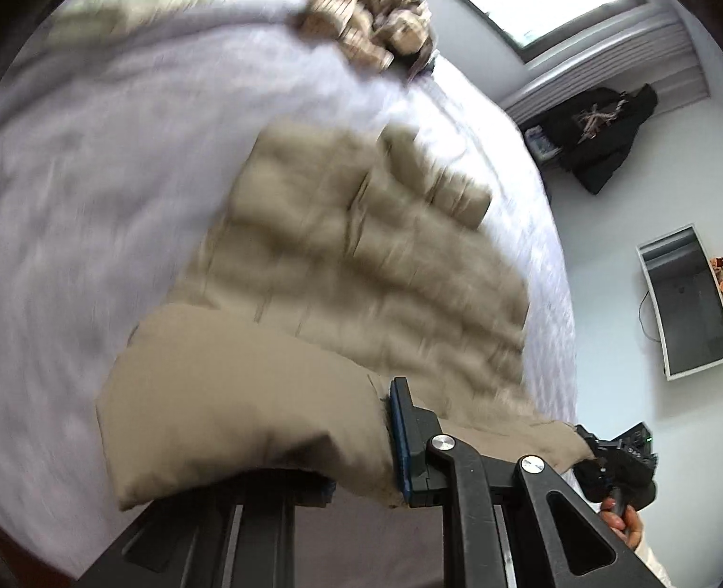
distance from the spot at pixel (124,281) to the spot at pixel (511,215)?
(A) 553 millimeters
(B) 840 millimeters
B
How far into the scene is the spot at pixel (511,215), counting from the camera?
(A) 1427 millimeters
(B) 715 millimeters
B
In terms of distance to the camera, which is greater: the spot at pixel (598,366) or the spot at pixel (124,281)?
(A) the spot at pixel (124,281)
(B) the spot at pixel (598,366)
B
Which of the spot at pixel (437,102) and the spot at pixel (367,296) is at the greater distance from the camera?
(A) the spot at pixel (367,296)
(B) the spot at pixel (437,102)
B
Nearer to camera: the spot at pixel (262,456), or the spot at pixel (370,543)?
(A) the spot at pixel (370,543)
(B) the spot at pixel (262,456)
B
